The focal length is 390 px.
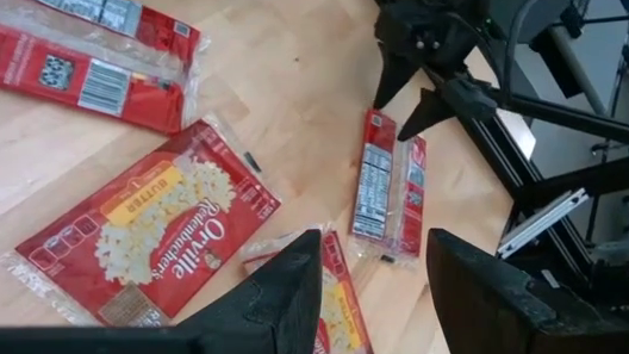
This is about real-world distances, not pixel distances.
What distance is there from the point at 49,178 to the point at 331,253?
0.234m

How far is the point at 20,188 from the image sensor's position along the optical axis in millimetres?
266

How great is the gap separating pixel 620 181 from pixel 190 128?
547 mm

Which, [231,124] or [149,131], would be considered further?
[231,124]

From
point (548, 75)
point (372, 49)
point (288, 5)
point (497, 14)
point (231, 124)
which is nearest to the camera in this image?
point (497, 14)

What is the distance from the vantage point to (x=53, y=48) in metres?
0.288

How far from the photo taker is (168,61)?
13.04 inches

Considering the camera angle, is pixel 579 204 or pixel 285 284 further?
pixel 579 204

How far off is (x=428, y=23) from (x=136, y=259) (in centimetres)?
32.2

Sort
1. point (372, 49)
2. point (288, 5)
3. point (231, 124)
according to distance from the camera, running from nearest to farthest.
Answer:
point (231, 124)
point (288, 5)
point (372, 49)

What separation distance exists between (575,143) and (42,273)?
3.534m

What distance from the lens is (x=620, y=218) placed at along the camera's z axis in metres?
2.923

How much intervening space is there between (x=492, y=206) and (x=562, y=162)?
267.5 centimetres

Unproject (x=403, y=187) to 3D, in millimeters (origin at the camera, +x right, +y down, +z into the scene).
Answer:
(106, 13, 453)

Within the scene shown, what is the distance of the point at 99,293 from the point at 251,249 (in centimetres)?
11.8

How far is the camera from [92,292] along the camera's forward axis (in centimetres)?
26.5

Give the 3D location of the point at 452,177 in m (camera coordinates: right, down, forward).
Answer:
(0.195, 0.000, 0.534)

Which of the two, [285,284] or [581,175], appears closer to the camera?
[285,284]

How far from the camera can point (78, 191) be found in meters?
0.284

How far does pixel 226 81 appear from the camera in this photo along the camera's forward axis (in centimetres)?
37.4

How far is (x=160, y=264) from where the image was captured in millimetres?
288

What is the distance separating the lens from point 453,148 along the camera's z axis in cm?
55.4

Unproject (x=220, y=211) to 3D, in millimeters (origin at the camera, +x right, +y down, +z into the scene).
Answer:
(-76, 29, 323)
